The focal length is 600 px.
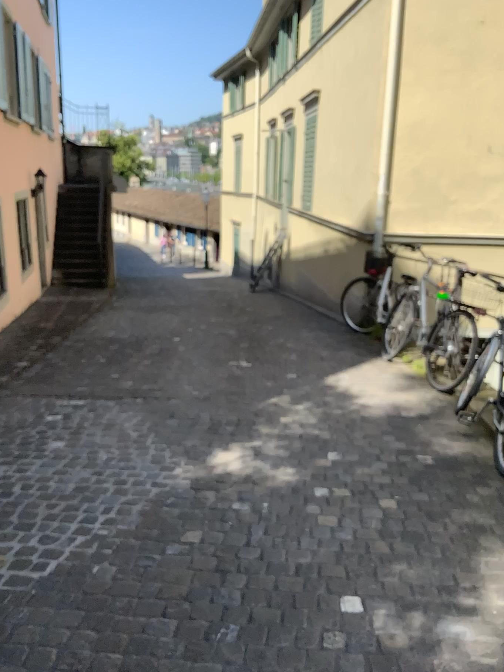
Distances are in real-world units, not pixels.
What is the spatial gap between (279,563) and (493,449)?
71.8 inches

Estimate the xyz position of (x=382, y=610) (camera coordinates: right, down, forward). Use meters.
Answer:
(0.47, 0.99, 2.15)

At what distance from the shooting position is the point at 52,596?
224cm

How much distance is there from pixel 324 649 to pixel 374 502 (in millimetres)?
1108

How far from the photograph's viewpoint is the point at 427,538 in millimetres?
2640

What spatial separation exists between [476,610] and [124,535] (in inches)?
58.4

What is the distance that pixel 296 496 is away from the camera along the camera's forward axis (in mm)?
3059

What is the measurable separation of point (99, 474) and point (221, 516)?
0.84 metres

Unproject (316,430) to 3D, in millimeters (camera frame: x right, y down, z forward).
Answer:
(434, 640, 4051)

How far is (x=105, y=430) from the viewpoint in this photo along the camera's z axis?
159 inches

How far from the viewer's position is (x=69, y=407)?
177 inches

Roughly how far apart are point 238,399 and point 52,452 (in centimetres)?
157

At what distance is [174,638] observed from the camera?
6.60 feet

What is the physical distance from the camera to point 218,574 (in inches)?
93.7

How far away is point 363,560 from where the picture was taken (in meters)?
2.47

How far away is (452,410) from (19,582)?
3159 millimetres

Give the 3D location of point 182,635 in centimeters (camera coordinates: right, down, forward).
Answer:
(-23, 101, 203)

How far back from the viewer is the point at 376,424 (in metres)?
4.13
